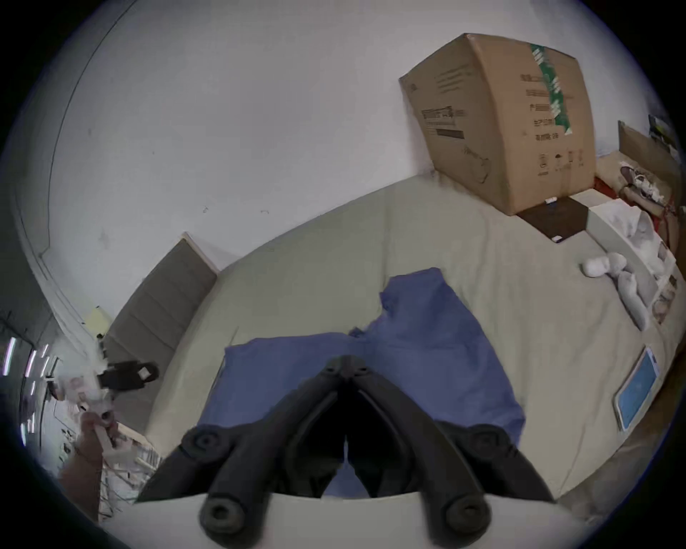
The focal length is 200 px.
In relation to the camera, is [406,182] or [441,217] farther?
[406,182]

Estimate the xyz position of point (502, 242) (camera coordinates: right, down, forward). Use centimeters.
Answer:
(38.2, -7.8, 38.3)

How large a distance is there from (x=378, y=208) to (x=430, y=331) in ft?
2.011

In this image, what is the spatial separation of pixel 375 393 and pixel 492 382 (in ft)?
0.901

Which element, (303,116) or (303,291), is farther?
(303,116)

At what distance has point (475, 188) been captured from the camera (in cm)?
58.0

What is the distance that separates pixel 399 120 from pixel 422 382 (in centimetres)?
101.9

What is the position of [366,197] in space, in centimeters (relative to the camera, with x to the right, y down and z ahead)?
(11.7, -39.1, 97.3)

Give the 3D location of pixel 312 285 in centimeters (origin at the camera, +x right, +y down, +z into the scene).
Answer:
(-9.3, 3.3, 62.1)

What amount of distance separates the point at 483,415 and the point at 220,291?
1.229m

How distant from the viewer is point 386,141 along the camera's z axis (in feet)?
2.677

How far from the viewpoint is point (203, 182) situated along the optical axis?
0.899m

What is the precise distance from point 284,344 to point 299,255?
17.45 inches

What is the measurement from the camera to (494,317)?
0.286 metres

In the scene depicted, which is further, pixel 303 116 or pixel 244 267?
pixel 244 267

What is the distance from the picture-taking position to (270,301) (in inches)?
26.63

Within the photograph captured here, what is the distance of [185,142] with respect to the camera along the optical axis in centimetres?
73.1

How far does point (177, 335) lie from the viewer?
80.8 cm

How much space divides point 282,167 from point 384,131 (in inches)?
20.62

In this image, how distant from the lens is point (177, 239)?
111.2 centimetres

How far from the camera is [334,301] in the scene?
0.521 m

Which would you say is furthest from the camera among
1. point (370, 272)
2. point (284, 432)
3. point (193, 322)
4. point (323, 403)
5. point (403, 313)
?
point (193, 322)

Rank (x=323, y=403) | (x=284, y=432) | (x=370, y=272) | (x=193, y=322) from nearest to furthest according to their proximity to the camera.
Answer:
1. (x=284, y=432)
2. (x=323, y=403)
3. (x=370, y=272)
4. (x=193, y=322)
